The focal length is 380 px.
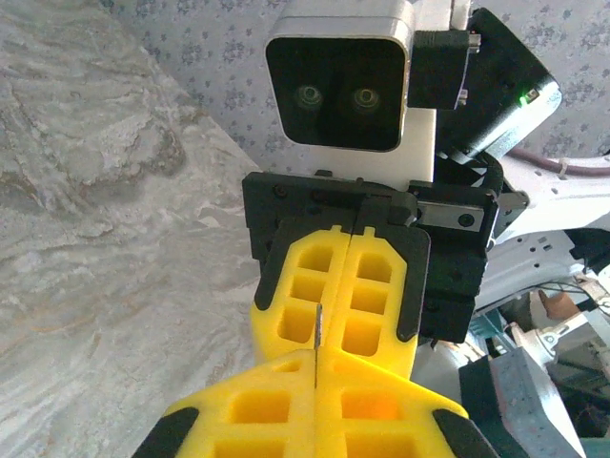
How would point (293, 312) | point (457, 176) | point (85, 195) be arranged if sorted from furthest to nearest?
point (85, 195) → point (457, 176) → point (293, 312)

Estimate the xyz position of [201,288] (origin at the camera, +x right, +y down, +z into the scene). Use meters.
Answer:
(-0.130, 0.071, 0.448)

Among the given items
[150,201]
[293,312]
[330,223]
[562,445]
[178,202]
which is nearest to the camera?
[293,312]

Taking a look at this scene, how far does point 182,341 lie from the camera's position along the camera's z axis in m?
0.388

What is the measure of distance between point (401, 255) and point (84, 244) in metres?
0.356

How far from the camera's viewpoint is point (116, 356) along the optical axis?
1.086ft

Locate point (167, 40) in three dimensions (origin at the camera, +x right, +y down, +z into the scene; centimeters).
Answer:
(-27.6, -36.6, 71.8)

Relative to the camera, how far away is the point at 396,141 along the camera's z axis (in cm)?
13.0

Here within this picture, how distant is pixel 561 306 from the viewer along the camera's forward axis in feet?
4.278

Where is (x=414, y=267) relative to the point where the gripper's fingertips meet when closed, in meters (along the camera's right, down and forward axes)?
(0.031, -0.023, 0.025)

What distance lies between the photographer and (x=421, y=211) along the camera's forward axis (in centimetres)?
15.1

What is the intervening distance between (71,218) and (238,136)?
1.466 feet

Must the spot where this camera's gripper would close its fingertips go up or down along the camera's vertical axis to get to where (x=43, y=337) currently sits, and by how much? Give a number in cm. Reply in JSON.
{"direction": "down", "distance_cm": 5.2}

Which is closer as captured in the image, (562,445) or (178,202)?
(178,202)

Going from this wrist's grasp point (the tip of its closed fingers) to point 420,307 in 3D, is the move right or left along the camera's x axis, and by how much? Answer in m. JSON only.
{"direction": "right", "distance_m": 0.031}

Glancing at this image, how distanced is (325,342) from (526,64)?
0.503 feet

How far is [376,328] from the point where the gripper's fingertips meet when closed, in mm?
24

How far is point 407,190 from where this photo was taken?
15.8 centimetres

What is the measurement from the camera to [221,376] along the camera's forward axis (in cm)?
39.8

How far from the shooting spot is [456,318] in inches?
6.29

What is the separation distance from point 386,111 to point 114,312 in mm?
335

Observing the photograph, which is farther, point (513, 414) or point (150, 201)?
point (513, 414)

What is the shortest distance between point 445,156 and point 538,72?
5.5 centimetres

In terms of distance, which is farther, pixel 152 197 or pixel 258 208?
pixel 152 197

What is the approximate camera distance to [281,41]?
0.109 meters

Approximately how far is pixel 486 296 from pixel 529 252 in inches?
2.67

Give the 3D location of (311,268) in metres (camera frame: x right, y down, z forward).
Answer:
(0.001, 0.013, 0.129)
